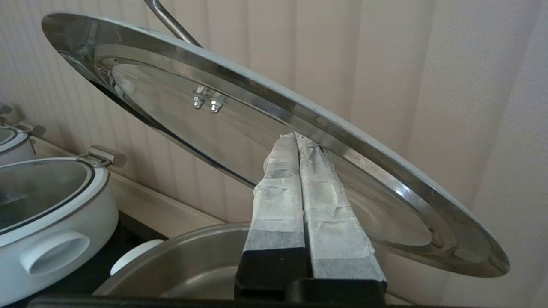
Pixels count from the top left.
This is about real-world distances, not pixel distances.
How far is the spot at (236, 250) from the spot at (128, 231)? 30.0 cm
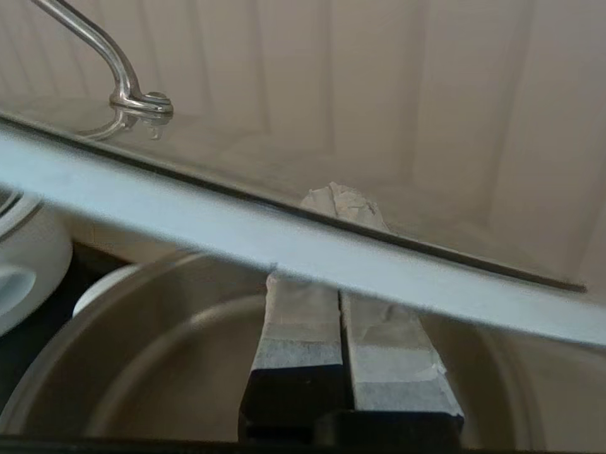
How far is the spot at (559, 432) from the spot at (496, 28)? 30.5 cm
